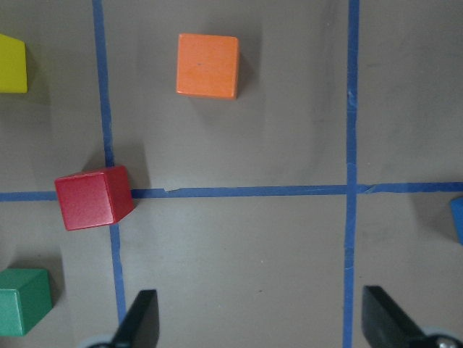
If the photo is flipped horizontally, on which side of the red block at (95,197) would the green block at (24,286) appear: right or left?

right

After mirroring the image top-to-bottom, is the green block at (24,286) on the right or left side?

left

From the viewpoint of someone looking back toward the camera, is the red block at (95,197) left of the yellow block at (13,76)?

yes

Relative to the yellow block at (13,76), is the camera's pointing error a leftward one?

no

